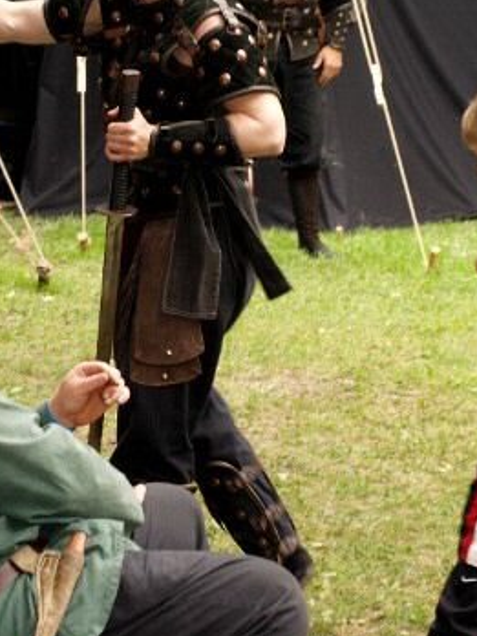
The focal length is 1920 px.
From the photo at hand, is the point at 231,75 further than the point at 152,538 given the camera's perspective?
Yes

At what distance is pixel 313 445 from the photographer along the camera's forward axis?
5.99m

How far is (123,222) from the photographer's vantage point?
12.8 feet

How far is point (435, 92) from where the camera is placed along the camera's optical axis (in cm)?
1084

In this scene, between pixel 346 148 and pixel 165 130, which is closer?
pixel 165 130

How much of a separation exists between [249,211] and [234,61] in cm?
36

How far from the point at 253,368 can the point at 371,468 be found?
134cm

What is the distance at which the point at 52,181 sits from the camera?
10.6 metres

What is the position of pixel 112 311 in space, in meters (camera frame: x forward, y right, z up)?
(3.78, -0.25, 0.01)

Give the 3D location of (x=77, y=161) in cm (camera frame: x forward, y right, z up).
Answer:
(1054, -89, 86)

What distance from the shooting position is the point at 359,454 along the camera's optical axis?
5.90 metres

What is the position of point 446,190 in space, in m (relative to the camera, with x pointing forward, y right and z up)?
(10.92, 1.18, 0.72)

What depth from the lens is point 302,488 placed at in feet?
18.1

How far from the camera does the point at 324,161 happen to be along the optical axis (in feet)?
32.4

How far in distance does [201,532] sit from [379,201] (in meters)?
7.26

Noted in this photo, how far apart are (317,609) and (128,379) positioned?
840 millimetres

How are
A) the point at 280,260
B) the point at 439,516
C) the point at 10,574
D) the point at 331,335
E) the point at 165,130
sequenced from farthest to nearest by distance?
the point at 280,260, the point at 331,335, the point at 439,516, the point at 165,130, the point at 10,574

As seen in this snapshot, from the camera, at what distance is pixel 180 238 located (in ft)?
13.2

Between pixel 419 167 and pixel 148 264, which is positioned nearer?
pixel 148 264

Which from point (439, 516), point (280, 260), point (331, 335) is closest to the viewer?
point (439, 516)

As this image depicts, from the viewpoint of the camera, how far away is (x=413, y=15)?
419 inches

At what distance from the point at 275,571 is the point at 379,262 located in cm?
610

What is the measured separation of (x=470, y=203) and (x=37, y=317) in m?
3.89
